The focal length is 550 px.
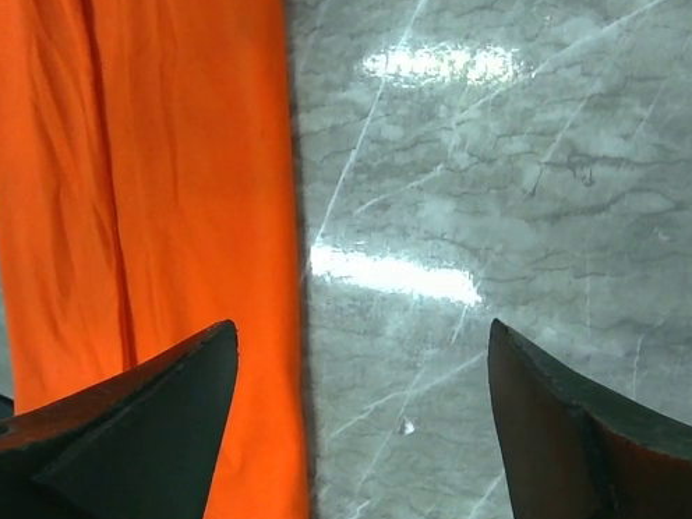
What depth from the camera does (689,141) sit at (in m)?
0.183

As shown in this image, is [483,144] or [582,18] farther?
[483,144]

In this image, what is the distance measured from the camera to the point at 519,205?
0.214 m

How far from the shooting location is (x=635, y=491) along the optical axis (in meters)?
0.061

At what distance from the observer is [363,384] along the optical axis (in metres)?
0.261

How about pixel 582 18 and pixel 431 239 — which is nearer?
pixel 582 18

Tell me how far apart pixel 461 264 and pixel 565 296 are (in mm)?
44

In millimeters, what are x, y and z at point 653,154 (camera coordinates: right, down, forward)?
(109, -38, 189)

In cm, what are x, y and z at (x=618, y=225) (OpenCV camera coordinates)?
(10.1, -1.3, 19.8)

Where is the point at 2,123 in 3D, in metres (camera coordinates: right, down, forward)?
(-0.204, -0.081, 0.337)

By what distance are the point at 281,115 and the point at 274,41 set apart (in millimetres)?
32

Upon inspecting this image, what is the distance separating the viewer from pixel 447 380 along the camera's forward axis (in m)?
0.241

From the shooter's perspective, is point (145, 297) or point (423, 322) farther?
point (145, 297)

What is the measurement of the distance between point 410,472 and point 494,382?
0.443 ft

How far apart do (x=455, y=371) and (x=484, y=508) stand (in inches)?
2.57

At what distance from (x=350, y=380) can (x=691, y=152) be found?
17.2 centimetres

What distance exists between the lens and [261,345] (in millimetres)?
275

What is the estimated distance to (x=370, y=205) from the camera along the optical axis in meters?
0.244

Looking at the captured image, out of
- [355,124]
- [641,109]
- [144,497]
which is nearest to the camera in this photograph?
[144,497]

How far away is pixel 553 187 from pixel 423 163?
0.176 ft

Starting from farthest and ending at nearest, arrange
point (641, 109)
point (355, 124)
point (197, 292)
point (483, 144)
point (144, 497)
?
1. point (197, 292)
2. point (355, 124)
3. point (483, 144)
4. point (641, 109)
5. point (144, 497)

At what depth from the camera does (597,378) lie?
21.0 centimetres

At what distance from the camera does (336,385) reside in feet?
0.880
